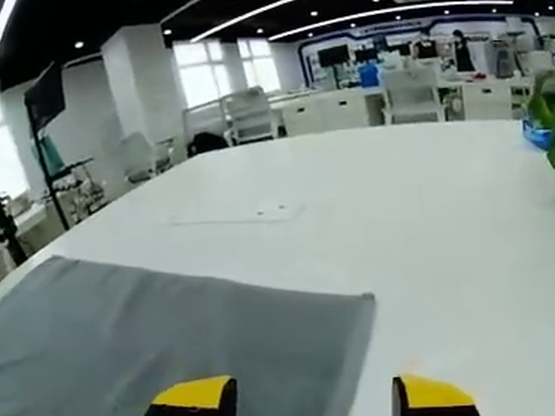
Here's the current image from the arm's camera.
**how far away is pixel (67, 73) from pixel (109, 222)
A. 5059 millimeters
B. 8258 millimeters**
A.

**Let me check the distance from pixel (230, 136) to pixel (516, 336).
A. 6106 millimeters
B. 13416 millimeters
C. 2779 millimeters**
C.

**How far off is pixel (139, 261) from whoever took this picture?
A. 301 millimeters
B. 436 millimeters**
B.

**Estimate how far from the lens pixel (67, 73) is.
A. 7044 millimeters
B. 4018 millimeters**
B.

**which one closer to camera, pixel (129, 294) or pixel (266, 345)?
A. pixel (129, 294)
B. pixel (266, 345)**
B.

